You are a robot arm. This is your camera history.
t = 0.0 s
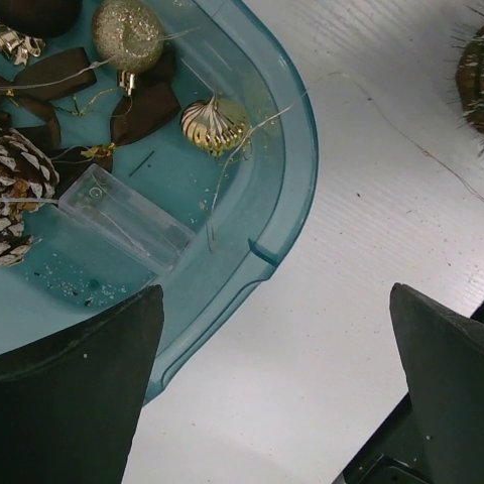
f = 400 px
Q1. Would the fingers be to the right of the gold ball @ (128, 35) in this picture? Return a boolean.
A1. true

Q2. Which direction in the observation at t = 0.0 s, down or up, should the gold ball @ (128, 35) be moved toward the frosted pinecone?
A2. down

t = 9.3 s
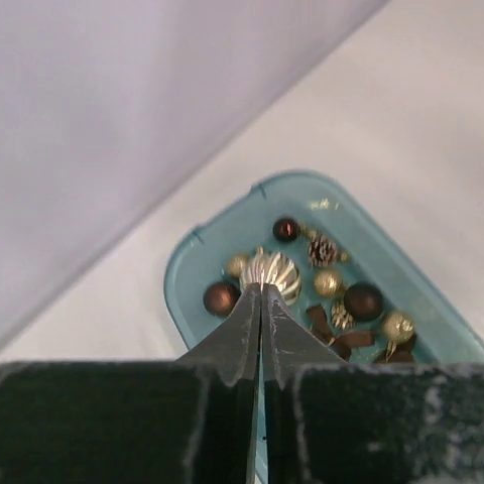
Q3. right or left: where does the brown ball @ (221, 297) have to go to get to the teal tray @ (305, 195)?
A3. right

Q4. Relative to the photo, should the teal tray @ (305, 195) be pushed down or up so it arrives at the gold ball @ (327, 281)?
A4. down

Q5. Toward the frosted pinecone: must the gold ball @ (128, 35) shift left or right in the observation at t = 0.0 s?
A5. left

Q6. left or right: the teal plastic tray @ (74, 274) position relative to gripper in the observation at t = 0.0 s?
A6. left

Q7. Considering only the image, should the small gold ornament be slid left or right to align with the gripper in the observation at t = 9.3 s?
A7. left

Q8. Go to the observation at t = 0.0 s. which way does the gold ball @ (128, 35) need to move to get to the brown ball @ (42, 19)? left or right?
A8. left

